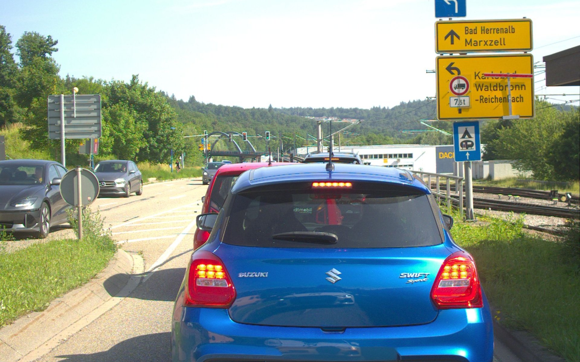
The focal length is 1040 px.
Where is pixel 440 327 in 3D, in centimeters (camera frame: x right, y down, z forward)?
(77, 75, 524)

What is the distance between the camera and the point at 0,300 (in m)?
9.25

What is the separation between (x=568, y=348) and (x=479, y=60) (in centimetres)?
1239

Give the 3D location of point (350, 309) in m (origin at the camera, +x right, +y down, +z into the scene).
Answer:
(0.32, 0.66, 5.21)

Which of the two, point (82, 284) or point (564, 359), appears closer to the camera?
point (564, 359)

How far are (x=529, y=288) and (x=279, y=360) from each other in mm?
5847

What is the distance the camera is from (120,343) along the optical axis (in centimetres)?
868

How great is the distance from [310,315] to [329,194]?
694mm

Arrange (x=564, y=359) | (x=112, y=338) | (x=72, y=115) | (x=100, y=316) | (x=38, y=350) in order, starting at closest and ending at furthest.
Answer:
(x=564, y=359), (x=38, y=350), (x=112, y=338), (x=100, y=316), (x=72, y=115)

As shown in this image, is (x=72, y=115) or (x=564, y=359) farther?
(x=72, y=115)

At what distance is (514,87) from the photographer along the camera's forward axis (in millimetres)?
19115

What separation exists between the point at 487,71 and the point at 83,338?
39.6 ft

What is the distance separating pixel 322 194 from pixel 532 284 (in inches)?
244

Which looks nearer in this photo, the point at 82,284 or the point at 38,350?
the point at 38,350

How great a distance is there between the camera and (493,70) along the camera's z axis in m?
19.1

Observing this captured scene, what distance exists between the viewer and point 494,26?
19.1 m

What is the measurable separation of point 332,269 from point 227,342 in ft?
2.13

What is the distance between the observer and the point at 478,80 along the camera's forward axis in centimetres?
1915

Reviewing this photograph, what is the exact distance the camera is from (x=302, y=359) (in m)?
5.23

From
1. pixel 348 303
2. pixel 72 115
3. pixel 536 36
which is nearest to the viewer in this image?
pixel 348 303

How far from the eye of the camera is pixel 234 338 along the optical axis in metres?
5.24

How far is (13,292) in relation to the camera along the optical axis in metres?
9.97

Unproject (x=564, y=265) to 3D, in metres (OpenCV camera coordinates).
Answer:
(3.36, 1.07, 12.61)
